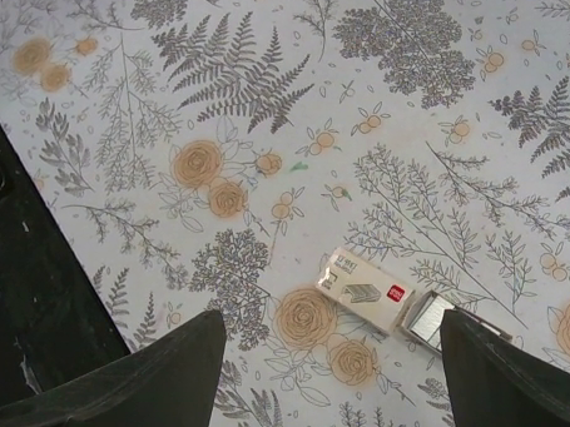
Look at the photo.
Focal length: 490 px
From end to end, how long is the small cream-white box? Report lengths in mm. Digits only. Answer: 55
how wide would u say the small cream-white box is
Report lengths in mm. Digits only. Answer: 30
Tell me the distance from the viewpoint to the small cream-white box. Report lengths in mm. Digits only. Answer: 292
